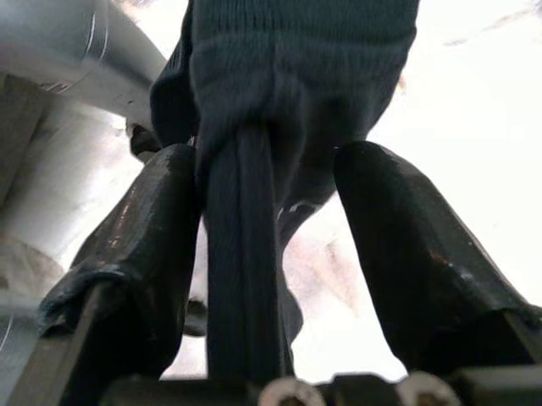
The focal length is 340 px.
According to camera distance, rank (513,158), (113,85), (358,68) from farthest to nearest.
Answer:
(513,158) > (113,85) > (358,68)

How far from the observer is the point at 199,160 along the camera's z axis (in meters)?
0.07

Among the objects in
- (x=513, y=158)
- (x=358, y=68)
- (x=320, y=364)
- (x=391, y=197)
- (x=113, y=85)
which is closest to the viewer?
(x=391, y=197)

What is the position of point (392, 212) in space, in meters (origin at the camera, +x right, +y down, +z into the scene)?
(0.024, 0.003, 0.067)

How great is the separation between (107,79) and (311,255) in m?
0.56

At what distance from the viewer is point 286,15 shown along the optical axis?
0.08 metres

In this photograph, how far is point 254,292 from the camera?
6.2cm

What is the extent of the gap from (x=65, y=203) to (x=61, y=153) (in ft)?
0.42

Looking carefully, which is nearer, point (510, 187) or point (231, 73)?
point (231, 73)

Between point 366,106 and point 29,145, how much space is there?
99.1 cm

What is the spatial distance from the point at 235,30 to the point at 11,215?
3.219 ft

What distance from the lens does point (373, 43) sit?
89 mm

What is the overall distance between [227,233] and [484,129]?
3.019ft

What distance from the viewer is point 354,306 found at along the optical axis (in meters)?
0.70

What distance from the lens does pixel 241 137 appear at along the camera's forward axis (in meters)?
0.07

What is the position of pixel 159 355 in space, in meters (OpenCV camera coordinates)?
(-0.021, 0.029, 0.064)

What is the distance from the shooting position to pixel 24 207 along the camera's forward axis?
2.726ft

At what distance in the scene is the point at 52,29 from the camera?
0.22m

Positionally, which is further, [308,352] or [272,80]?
[308,352]

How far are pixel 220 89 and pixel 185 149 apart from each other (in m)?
0.02

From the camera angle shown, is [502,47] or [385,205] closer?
[385,205]

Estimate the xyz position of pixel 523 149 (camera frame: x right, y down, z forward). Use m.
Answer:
(0.587, -0.114, 0.794)

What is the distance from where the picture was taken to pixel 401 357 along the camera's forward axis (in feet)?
0.22
